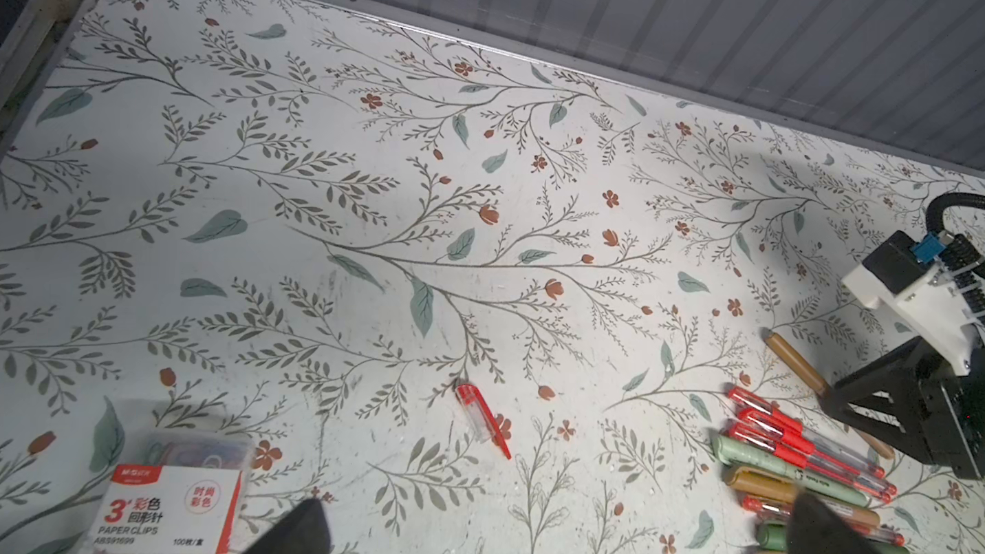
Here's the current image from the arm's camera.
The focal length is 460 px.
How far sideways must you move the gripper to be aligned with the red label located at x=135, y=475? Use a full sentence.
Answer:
For the fingers to line up with the red label located at x=135, y=475, the hand should shift 0.183 metres left.
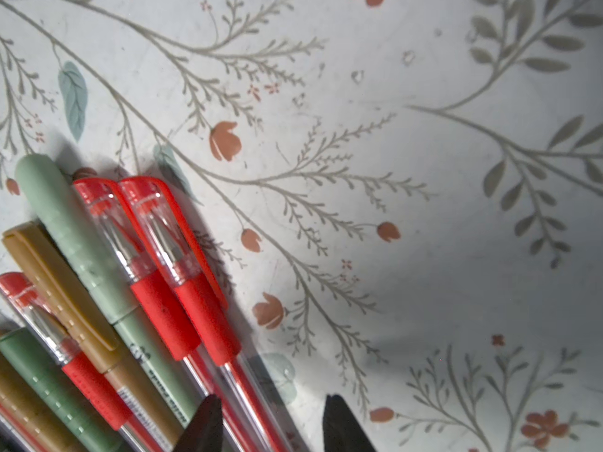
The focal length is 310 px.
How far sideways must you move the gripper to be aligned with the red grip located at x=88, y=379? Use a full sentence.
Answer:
For the fingers to line up with the red grip located at x=88, y=379, the hand should shift 0.068 metres left.
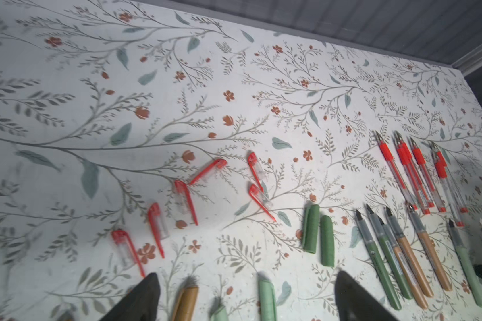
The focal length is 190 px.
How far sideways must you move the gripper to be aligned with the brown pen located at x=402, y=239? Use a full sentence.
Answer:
For the fingers to line up with the brown pen located at x=402, y=239, the hand should shift 0.229 metres right.
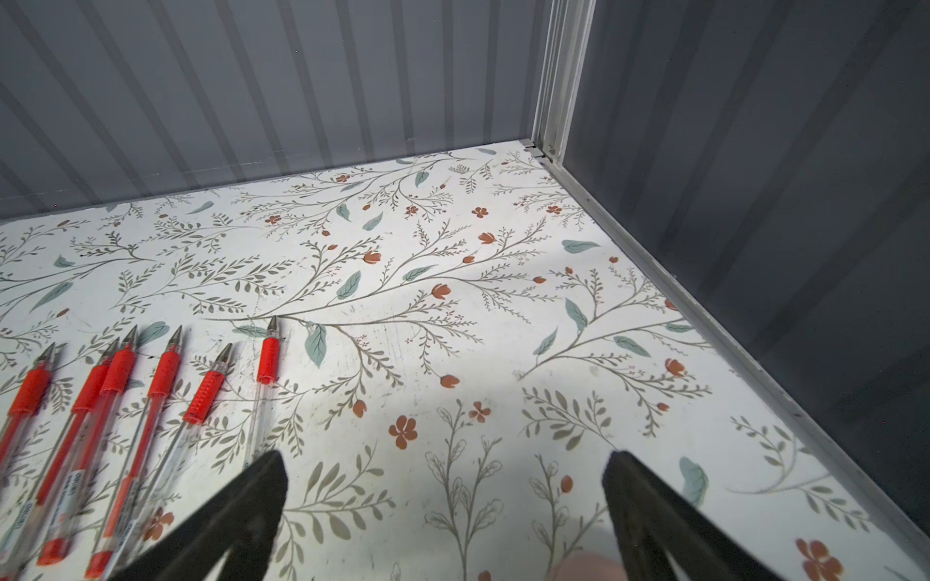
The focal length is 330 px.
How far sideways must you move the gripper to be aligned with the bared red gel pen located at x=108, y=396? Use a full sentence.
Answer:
For the fingers to line up with the bared red gel pen located at x=108, y=396, the hand should shift 0.215 metres left.
